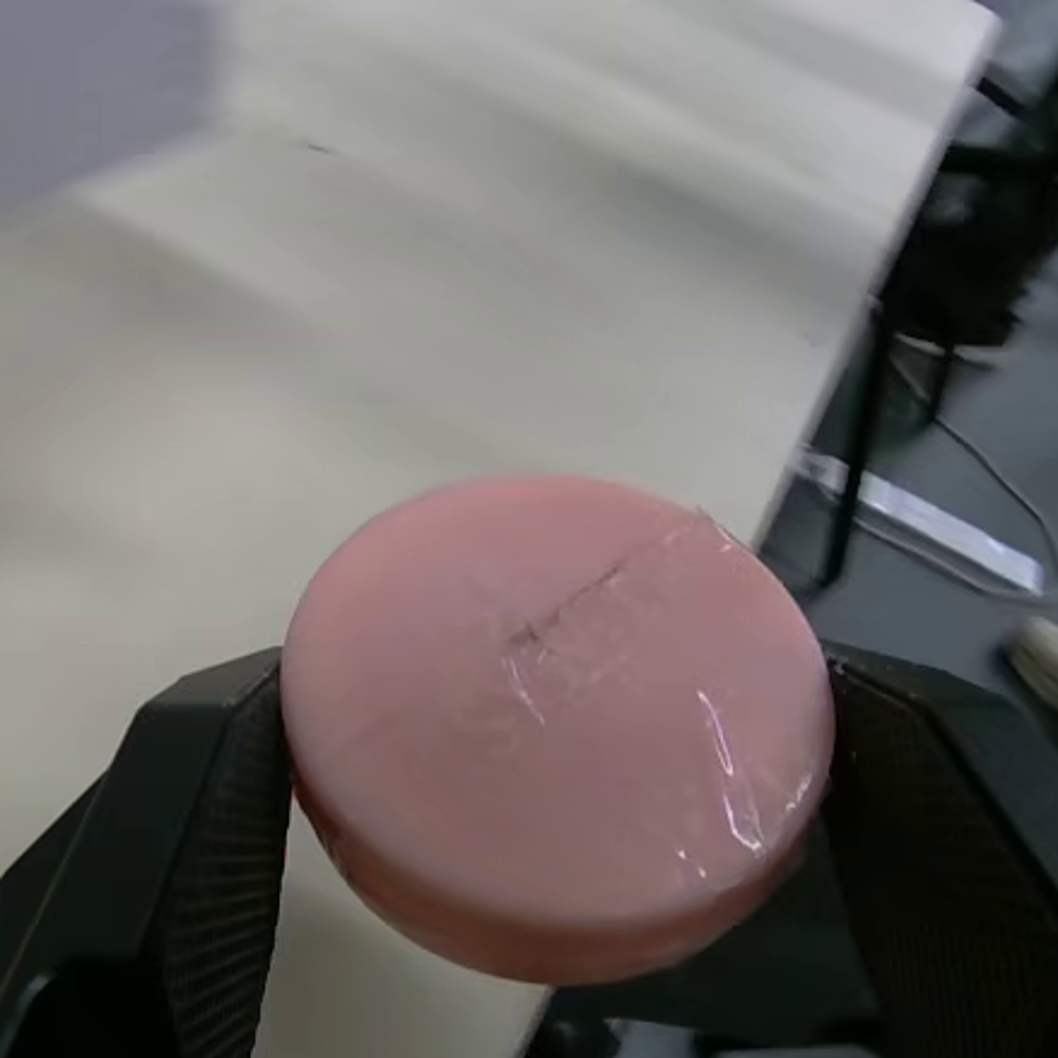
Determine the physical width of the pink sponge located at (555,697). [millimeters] 50 mm
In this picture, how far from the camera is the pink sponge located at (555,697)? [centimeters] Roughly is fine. 9 cm
